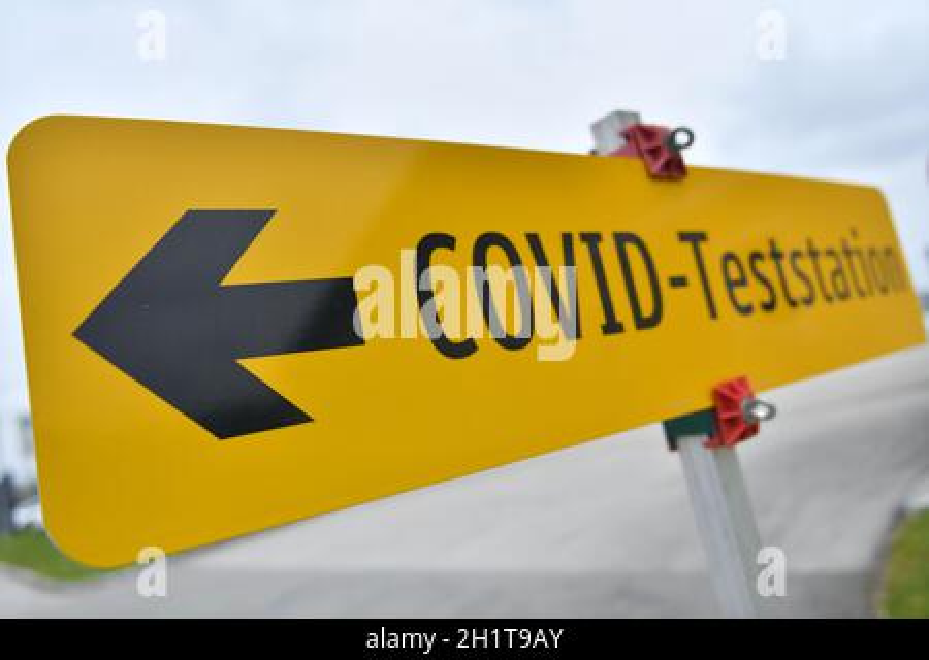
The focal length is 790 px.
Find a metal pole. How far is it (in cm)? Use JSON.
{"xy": [707, 471], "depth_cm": 82.8}
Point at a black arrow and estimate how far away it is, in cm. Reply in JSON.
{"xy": [215, 324], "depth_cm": 57.6}
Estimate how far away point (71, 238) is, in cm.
54.3
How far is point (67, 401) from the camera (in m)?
0.524
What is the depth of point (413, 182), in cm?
68.9
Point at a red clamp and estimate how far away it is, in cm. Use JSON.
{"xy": [657, 149], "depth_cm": 88.6}
